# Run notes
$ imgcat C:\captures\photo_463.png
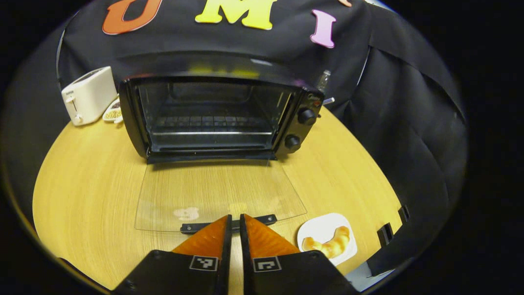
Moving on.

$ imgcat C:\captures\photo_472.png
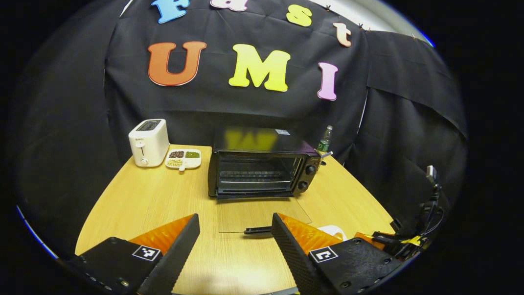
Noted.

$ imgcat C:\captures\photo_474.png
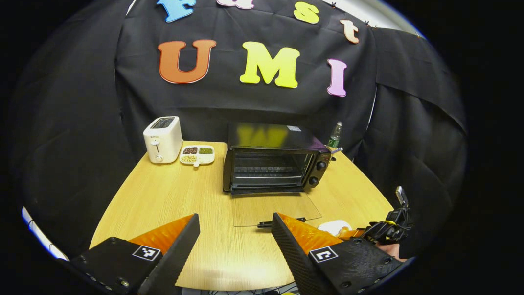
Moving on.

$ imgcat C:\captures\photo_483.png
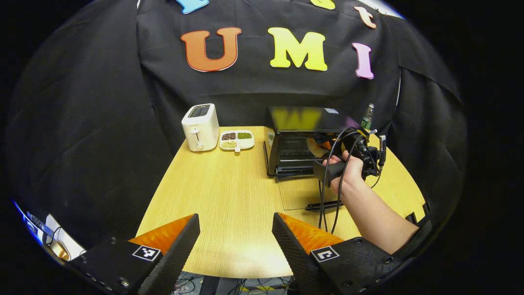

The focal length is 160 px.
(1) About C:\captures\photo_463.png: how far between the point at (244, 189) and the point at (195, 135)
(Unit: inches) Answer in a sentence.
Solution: They're about 5.7 inches apart.
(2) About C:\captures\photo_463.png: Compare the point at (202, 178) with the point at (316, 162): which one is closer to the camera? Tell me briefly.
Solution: The point at (202, 178), I think.
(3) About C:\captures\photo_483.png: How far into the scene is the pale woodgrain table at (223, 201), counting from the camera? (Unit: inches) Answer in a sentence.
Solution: The depth is 15.9 inches.
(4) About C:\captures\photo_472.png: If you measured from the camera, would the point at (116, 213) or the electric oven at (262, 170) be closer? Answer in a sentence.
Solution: I'd say the point at (116, 213).
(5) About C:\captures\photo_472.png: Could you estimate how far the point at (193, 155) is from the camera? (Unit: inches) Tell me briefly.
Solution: About 24.1 inches from the camera.
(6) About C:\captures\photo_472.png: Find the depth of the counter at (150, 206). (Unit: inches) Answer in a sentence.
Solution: It's about 12.9 inches away.
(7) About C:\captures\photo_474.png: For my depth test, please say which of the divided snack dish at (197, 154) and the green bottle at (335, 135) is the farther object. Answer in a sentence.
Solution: The green bottle is further.
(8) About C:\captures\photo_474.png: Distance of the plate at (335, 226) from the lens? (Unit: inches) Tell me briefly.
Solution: Around 15.4 inches.
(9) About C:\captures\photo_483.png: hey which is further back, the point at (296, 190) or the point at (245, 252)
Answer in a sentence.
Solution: That's the point at (296, 190).
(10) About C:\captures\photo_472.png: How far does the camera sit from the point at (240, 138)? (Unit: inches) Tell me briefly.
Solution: Approximately 18.0 inches.
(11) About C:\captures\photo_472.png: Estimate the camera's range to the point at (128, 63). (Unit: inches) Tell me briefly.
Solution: Roughly 17.8 inches from the viewpoint.
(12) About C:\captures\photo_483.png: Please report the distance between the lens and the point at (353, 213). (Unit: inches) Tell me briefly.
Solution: Maybe 8.7 inches.
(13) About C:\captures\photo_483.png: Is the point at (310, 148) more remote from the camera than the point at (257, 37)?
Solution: nope
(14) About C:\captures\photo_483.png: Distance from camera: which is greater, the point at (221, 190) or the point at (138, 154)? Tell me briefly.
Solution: Looks like the point at (138, 154).
